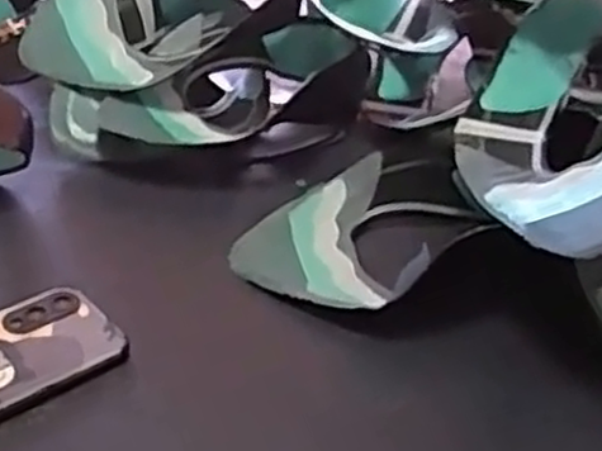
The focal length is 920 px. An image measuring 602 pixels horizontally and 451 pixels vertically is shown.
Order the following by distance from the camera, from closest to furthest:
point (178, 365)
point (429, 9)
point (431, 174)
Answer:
point (178, 365) → point (431, 174) → point (429, 9)

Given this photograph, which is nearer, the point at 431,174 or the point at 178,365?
the point at 178,365

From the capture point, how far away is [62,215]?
68.3cm

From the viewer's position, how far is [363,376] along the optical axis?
57.5cm

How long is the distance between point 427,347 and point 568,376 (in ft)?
0.30

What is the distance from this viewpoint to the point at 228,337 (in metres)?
0.60

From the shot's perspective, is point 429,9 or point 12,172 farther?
point 429,9

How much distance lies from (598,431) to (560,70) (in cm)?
31.3

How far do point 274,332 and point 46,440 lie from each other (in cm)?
16.8

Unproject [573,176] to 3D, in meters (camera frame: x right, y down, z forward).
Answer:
(0.175, -0.032, 0.623)

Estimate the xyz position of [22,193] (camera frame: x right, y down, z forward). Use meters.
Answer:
(-0.217, -0.025, 0.696)

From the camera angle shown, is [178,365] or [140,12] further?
[140,12]

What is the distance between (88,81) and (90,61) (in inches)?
0.71

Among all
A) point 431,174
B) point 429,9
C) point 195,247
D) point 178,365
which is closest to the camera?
point 178,365

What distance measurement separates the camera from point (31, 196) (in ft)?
2.28

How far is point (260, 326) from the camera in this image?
0.61 meters

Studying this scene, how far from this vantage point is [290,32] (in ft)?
2.81

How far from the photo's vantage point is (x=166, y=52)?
0.80 metres

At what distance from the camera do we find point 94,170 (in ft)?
2.42

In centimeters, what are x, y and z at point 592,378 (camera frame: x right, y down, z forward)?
(18.4, 9.8, 61.3)

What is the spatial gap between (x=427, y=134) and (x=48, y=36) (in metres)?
0.34

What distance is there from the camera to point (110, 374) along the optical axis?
0.56m

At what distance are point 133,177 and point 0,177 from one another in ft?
0.35
